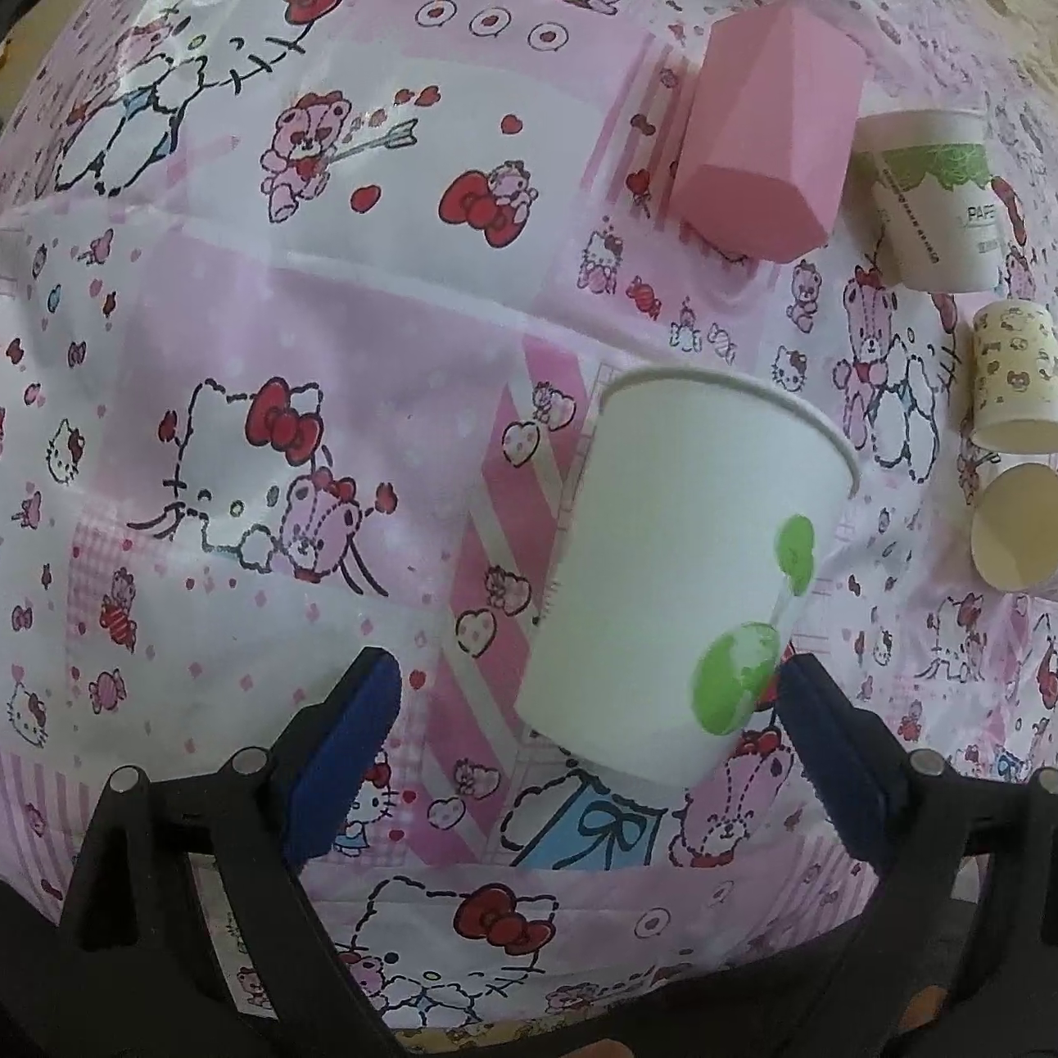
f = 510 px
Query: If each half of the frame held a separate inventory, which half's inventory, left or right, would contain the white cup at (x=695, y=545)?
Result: right
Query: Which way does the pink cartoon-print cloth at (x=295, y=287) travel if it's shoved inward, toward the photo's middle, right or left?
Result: right
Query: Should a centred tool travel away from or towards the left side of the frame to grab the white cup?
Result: away from
